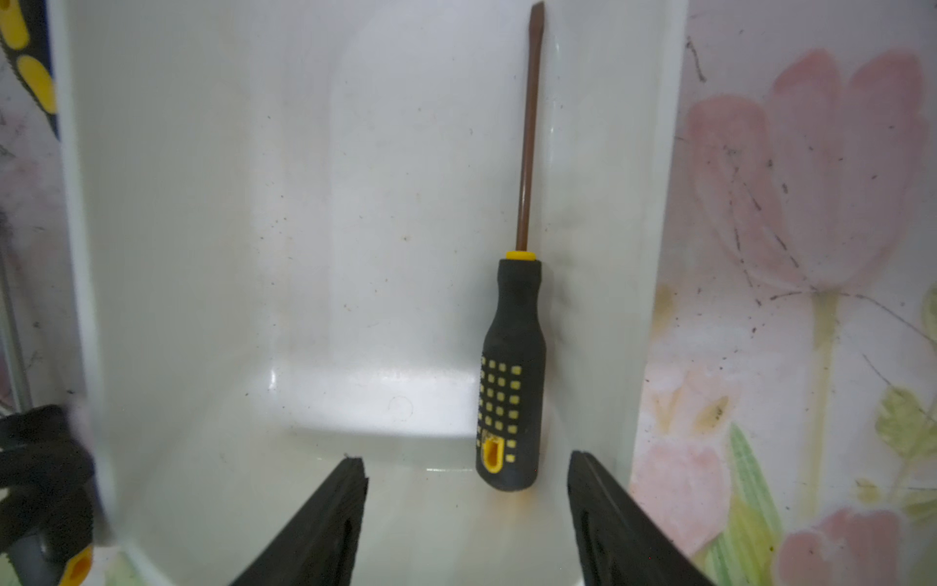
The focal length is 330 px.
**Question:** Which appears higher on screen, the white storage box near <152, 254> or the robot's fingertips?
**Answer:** The white storage box near <152, 254>.

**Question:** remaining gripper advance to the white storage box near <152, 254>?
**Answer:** 3.5 cm.

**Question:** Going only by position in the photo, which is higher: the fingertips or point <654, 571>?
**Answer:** The fingertips.

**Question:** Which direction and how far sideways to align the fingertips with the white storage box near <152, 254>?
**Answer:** 10.1 cm left.

